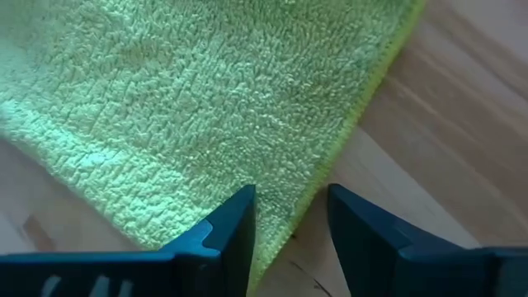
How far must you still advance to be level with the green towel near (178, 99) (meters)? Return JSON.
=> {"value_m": 0.029}
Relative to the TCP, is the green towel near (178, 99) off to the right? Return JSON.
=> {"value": false}
